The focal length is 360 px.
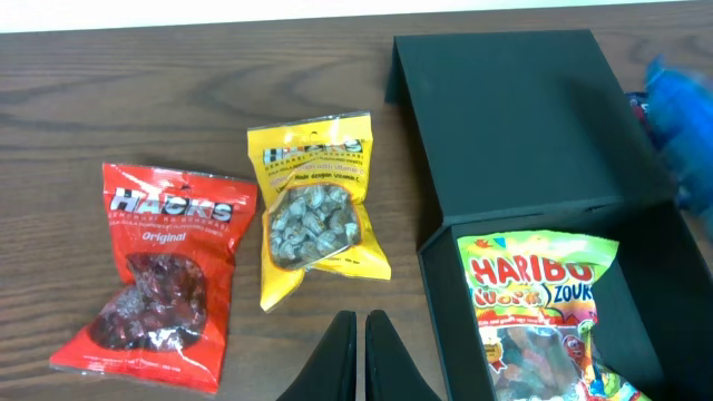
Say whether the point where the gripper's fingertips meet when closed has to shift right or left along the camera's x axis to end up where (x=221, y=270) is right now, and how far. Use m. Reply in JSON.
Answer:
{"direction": "left", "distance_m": 0.109}

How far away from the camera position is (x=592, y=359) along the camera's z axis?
0.896 ft

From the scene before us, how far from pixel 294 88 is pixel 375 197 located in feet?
0.489

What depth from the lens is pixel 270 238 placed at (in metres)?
0.291

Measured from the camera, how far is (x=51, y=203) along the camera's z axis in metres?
0.313

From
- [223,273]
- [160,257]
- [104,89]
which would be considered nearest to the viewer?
[160,257]

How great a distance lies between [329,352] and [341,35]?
41.7 cm

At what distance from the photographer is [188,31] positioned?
0.399 meters

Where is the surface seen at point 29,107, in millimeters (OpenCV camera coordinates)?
(-317, -90, 344)

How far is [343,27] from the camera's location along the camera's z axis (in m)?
0.426

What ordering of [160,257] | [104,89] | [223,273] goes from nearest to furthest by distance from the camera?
[160,257]
[223,273]
[104,89]

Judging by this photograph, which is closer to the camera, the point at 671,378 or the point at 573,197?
the point at 573,197

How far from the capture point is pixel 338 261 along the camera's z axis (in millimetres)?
278

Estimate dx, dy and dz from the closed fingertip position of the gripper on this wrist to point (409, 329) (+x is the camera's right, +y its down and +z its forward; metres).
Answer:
(0.044, 0.075, 0.212)

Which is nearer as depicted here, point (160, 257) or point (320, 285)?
point (160, 257)

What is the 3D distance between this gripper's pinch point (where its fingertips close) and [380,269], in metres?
0.184

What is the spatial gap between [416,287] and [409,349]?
51 millimetres

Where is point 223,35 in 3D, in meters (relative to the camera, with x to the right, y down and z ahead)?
(-0.152, -0.186, 0.402)

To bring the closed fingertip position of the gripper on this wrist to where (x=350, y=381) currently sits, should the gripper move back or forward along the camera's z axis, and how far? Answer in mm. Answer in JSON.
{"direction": "back", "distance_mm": 25}

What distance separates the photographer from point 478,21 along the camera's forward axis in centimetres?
45.3

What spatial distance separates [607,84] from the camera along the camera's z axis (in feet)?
1.074

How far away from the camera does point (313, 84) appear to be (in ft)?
1.279

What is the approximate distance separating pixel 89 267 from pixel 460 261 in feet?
0.977

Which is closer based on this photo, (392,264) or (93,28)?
(392,264)

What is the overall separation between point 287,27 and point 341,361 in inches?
16.81

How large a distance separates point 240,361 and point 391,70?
29.5 centimetres

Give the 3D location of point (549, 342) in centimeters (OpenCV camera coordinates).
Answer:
(15.2, 11.3, 28.7)
